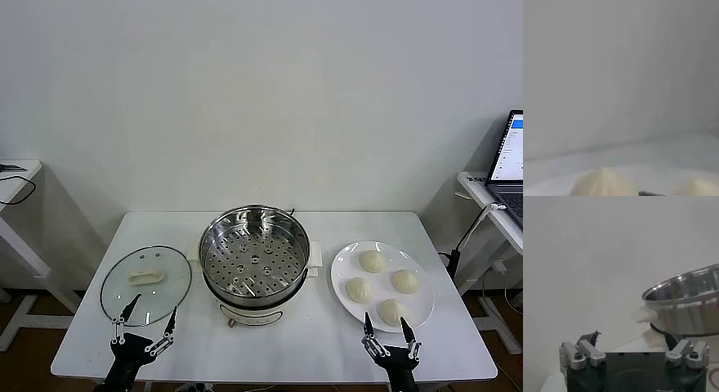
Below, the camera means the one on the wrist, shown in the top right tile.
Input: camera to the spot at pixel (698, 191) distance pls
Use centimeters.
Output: It's roughly 44.5 cm from the lens.
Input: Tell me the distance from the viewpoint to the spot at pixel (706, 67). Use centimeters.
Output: It's roughly 77.1 cm from the lens.
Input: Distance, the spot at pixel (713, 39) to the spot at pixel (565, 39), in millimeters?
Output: Somewhere around 263 mm.
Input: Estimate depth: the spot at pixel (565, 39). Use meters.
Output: Roughly 0.694 m from the viewpoint.
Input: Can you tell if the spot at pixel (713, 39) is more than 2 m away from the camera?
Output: no
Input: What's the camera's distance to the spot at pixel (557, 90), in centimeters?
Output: The depth is 70.4 cm.
